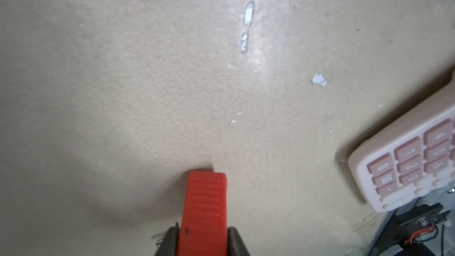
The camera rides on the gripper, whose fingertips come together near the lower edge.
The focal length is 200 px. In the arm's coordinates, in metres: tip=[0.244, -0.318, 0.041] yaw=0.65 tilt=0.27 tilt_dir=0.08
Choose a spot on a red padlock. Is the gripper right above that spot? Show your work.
Red padlock: pixel (205, 200)
Where the gripper would land: (202, 240)
Error right in the image ≈ 0.004 m
Error up in the image ≈ 0.015 m
Image right, in the arm's axes = (cos(yaw), sin(yaw)) = (cos(0.65), sin(0.65)) = (0.796, 0.605)
Image up, in the arm's axes = (-sin(yaw), cos(yaw)) = (-0.605, 0.796)
Move = error right × image right + error up × image up = 0.004 × (0.796, 0.605) + 0.015 × (-0.605, 0.796) = (-0.006, 0.014) m
Goal = tip + move = (0.244, -0.318) + (-0.006, 0.014) = (0.238, -0.304) m
Length of the move = √((-0.006)² + 0.014²) = 0.015 m
Lined up (within 0.02 m)? 0.015 < 0.02, so yes
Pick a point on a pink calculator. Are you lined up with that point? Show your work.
Pink calculator: pixel (429, 151)
Where the gripper would land: (202, 240)
Error right in the image ≈ 0.156 m
Error up in the image ≈ 0.010 m
Image right, in the arm's axes = (cos(yaw), sin(yaw)) = (cos(0.65), sin(0.65)) = (0.796, 0.605)
Image up, in the arm's axes = (-sin(yaw), cos(yaw)) = (-0.605, 0.796)
Move = error right × image right + error up × image up = 0.156 × (0.796, 0.605) + 0.010 × (-0.605, 0.796) = (0.118, 0.102) m
Goal = tip + move = (0.244, -0.318) + (0.118, 0.102) = (0.362, -0.216) m
Length of the move = √(0.118² + 0.102²) = 0.156 m
Lined up (within 0.02 m)? 0.156 ≥ 0.02, so no
